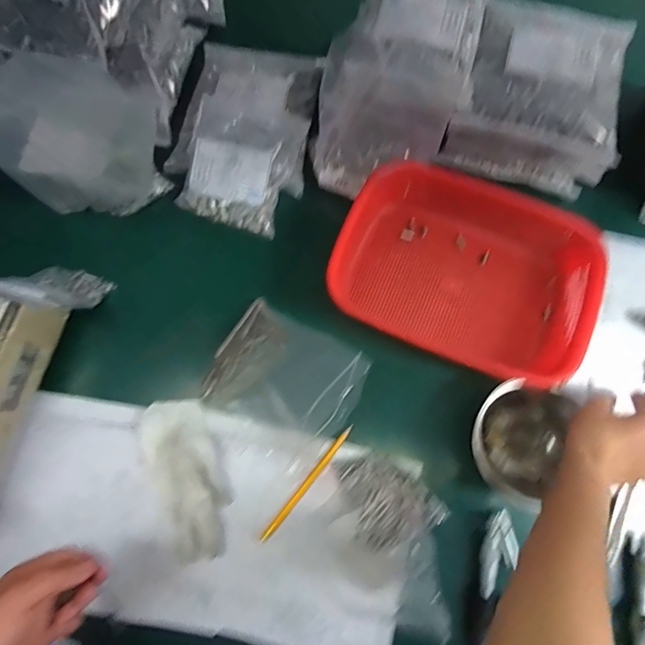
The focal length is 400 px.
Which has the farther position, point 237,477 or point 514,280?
point 514,280

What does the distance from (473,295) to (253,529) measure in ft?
1.250

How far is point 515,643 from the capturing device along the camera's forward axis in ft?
0.872

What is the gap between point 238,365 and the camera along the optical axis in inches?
19.39

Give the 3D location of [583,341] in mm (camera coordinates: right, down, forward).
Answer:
(277, 21, 428)

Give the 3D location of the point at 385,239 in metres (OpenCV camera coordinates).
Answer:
(0.083, -0.108, 0.527)

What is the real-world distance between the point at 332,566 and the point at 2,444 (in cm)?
37.1

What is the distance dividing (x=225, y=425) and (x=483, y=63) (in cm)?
53.2

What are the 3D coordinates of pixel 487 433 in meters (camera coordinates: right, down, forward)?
(0.185, 0.124, 0.454)

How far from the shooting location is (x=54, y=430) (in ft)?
1.506

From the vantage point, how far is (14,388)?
431 millimetres

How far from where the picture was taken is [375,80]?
44.2 centimetres

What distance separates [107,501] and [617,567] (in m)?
0.564

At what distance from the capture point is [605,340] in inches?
19.44

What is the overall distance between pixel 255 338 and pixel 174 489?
7.39 inches

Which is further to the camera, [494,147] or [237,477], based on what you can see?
[494,147]

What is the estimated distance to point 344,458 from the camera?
1.523ft

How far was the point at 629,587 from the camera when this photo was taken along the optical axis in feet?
1.392

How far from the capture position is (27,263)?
55.2cm

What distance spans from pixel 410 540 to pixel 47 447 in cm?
41.3

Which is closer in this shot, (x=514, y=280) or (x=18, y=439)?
(x=18, y=439)
